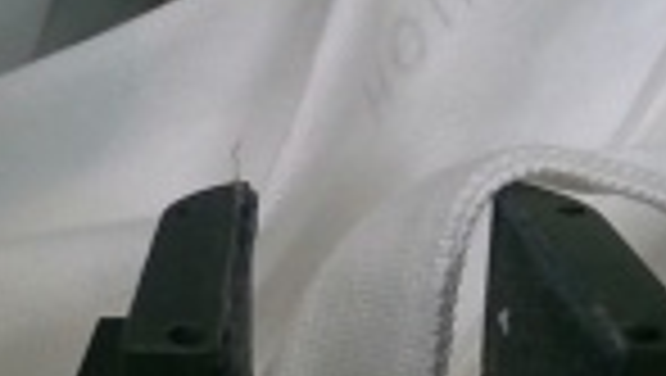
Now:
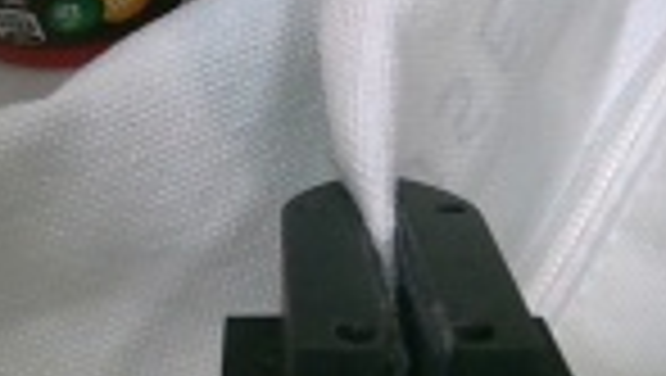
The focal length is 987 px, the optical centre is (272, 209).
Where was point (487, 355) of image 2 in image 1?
on the gripper
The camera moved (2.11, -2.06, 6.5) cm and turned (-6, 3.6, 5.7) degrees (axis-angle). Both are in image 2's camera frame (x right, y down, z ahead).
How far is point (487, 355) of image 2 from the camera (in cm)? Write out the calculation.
Same point in image 1: it moves with the camera, so can't triangulate
Estimated depth ≈ 7.7 cm
